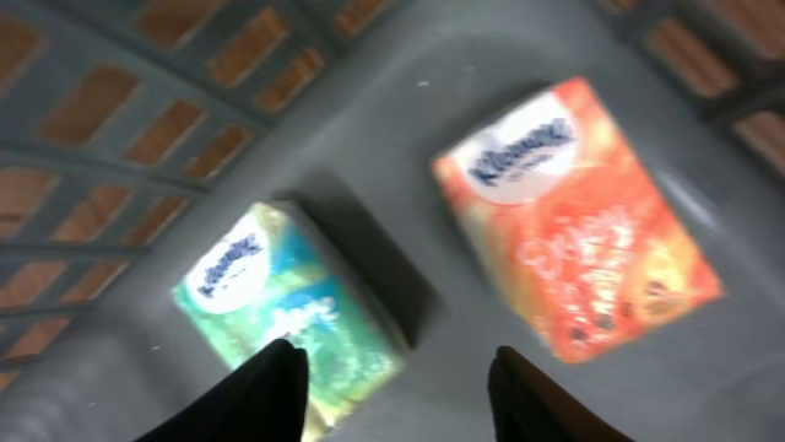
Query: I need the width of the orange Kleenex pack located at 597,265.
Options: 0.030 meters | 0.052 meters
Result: 0.052 meters
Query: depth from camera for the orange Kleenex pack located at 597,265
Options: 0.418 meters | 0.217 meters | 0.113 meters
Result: 0.113 meters
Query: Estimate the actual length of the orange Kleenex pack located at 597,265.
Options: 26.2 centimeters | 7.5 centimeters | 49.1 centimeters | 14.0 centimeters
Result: 7.5 centimeters
